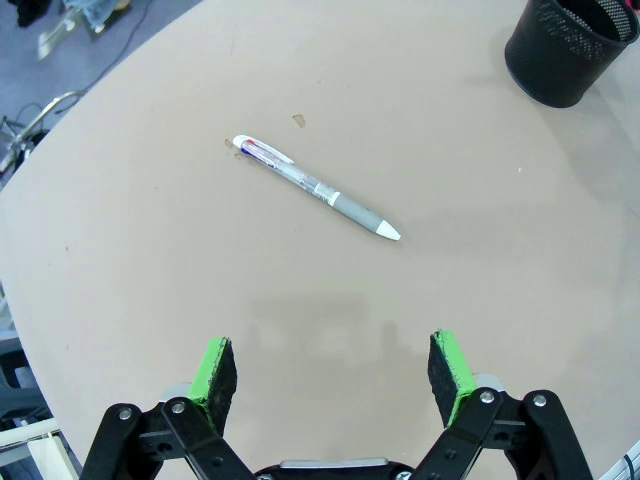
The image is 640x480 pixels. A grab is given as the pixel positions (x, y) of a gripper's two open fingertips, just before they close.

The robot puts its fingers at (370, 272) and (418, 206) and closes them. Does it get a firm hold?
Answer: No

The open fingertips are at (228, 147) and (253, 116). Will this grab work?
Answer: No

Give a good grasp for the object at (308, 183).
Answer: [[313, 212], [340, 178]]

